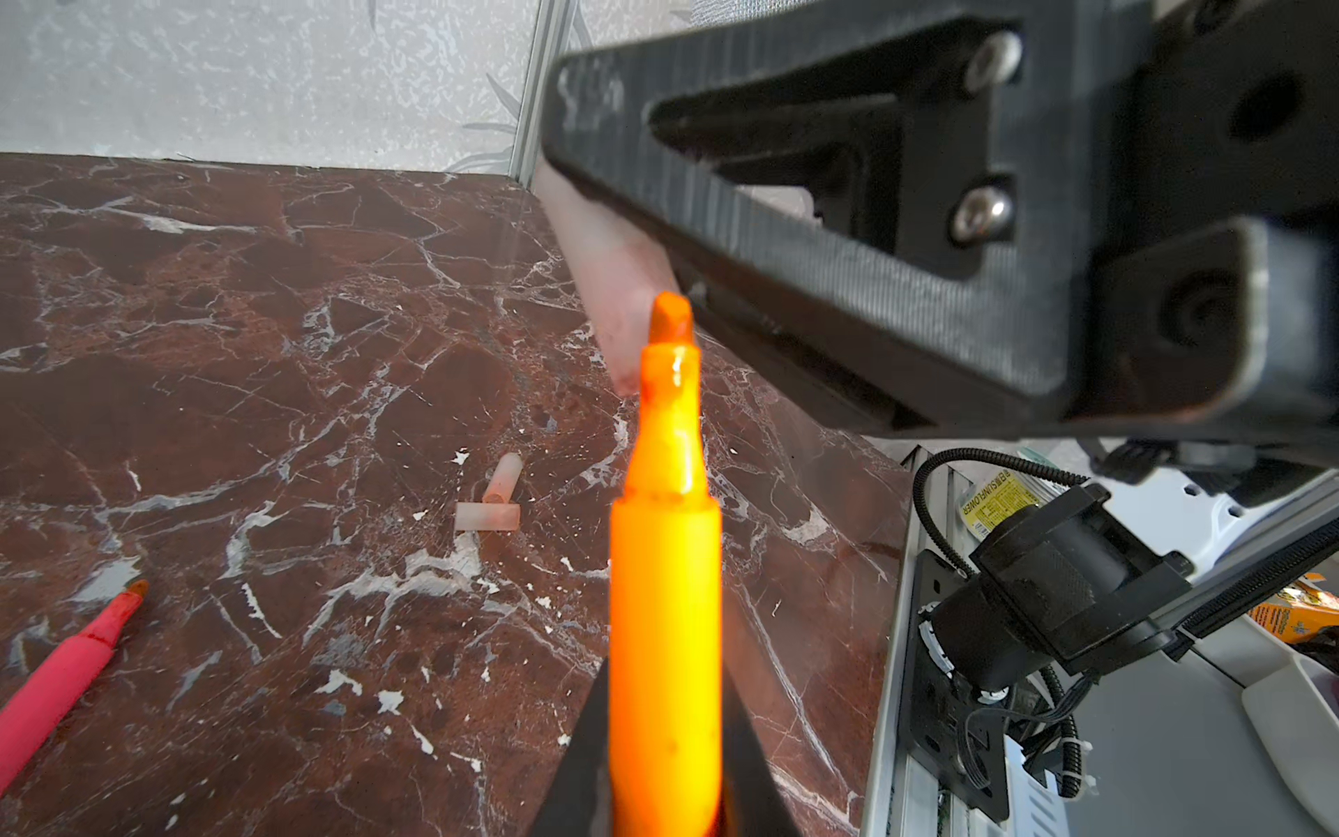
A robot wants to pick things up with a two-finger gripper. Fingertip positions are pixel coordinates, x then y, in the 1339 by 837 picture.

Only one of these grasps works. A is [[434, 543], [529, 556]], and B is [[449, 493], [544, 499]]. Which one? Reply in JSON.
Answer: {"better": "B", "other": "misses"}

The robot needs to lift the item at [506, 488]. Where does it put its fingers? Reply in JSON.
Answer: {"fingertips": [[479, 555], [505, 449]]}

